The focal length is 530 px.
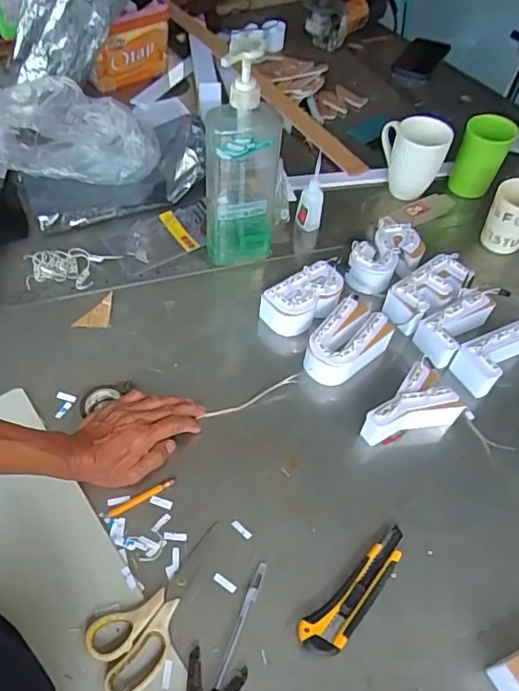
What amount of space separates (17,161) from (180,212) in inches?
10.27

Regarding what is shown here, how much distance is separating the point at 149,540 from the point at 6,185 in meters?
0.624

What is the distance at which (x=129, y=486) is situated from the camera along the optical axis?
22.64 inches

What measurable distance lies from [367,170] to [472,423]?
0.492 meters

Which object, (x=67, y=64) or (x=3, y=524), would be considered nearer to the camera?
(x=3, y=524)

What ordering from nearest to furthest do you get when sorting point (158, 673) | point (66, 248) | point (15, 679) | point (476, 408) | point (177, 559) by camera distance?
point (15, 679) → point (158, 673) → point (177, 559) → point (476, 408) → point (66, 248)

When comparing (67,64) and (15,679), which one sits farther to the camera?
(67,64)

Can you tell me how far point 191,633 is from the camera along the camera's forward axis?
1.585ft

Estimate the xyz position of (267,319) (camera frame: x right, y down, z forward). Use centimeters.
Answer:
(1.0, -3.3, 74.0)

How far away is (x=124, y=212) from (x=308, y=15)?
0.647 metres

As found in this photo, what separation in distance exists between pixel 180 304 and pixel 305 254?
0.707 ft

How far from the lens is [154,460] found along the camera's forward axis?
58.4cm

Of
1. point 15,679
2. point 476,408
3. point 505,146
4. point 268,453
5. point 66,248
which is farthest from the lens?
point 505,146

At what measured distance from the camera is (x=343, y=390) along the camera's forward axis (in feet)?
2.297

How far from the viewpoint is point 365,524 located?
564 mm

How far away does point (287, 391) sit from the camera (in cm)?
68.8

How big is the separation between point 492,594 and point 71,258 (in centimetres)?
68.9

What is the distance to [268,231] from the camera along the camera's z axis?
2.622 ft

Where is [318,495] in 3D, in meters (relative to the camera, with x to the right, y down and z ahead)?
(0.066, 0.171, 0.591)

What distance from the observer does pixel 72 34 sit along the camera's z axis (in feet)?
3.019

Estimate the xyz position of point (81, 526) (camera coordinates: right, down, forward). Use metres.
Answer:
(-0.193, 0.197, 0.542)

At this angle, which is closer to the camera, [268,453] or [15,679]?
[15,679]

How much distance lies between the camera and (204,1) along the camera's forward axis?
132.2 cm
